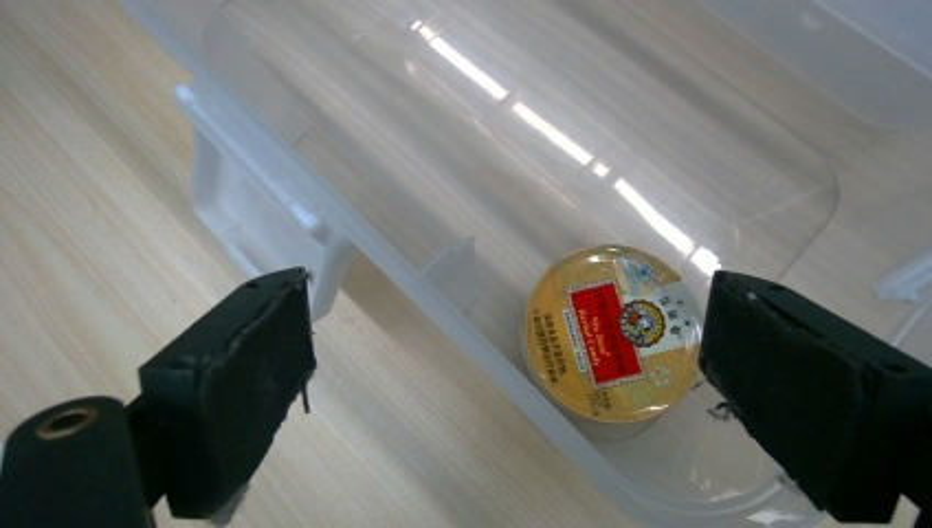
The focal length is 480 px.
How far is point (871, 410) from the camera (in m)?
0.061
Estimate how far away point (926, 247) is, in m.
0.214
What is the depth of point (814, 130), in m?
0.228
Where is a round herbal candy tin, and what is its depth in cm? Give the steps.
Location: (612, 322)
Opposite edges: (612, 247), (612, 423)
Size in pixels = 423 - 247 = 176 px
Physical size ≈ 6.8 cm
Depth = focal length × physical size / size in pixels = 480 × 6.8 / 176 = 18.5 cm
